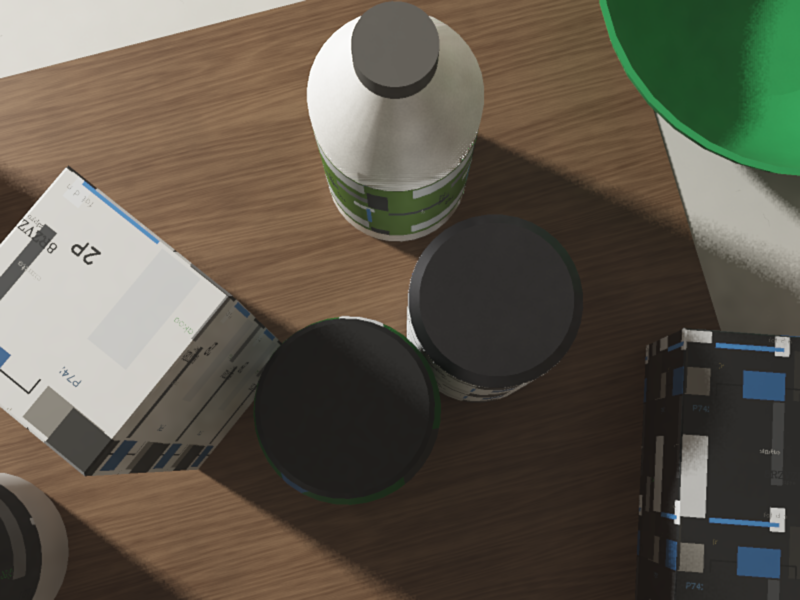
- the box at <119, 339> depth (from camera): 0.353 meters
- the jar at <347, 410> distance from lens: 0.405 meters
- range to the can at <493, 306>: 0.428 meters
